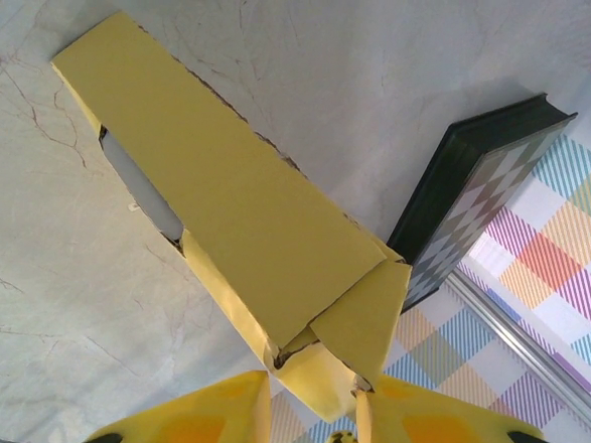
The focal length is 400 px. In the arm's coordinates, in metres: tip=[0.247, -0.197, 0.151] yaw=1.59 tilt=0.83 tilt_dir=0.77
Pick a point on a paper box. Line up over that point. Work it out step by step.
Paper box: at (310, 288)
Going straight down, the gripper lands at: (310, 389)
Gap right in the picture ≈ 0.011 m
Gap up in the picture ≈ 0.016 m
Picture right, in the arm's axes = (cos(yaw), sin(yaw)) = (cos(1.59), sin(1.59)) = (-0.019, 1.000)
Picture up, in the arm's axes = (-sin(yaw), cos(yaw)) = (-1.000, -0.019)
Move = gap right × picture right + gap up × picture up = 0.011 × (-0.019, 1.000) + 0.016 × (-1.000, -0.019) = (-0.016, 0.011) m
New position = tip + move = (0.247, -0.197) + (-0.016, 0.011) = (0.231, -0.186) m
Length of the move = √((-0.016)² + 0.011²) = 0.019 m
Lined up before the move (within 0.02 m)? 0.019 < 0.02, so yes
